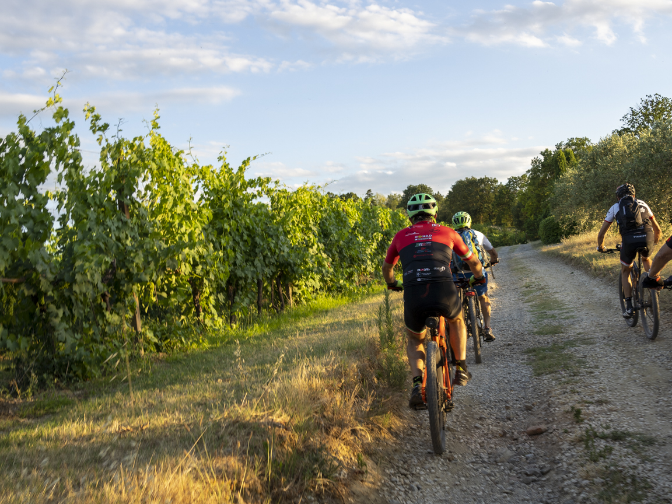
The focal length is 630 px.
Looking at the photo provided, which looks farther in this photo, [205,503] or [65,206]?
[65,206]

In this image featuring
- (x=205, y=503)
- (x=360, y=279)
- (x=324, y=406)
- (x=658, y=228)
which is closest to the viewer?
(x=205, y=503)

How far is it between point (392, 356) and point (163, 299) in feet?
12.9

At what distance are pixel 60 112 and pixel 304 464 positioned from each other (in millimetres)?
5629

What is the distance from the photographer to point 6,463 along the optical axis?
470cm

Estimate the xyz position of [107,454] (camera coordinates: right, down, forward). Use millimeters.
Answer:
(-1729, 1543, 4764)

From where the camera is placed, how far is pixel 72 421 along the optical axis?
5861 mm

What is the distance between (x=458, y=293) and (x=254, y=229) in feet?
26.9

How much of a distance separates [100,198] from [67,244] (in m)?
0.85

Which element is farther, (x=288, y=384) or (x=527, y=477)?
(x=288, y=384)

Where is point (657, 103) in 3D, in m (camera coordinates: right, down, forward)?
(26.42, -12.06, 51.15)

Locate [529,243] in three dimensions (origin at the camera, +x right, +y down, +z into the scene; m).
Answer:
(18.66, -0.71, 59.60)

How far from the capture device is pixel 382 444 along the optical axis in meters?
5.48

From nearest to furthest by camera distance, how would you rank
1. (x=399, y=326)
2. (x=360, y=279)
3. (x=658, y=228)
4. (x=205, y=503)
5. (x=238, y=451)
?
(x=205, y=503) < (x=238, y=451) < (x=658, y=228) < (x=399, y=326) < (x=360, y=279)

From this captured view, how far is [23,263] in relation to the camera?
23.5ft

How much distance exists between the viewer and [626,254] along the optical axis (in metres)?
9.52

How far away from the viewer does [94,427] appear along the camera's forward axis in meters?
5.52

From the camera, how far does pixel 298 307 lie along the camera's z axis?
15.4m

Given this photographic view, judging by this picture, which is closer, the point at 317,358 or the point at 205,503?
the point at 205,503

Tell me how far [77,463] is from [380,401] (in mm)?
3013

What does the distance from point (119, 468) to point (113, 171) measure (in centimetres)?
542

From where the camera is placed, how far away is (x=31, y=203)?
7.32 meters

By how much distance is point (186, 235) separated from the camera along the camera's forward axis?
396 inches
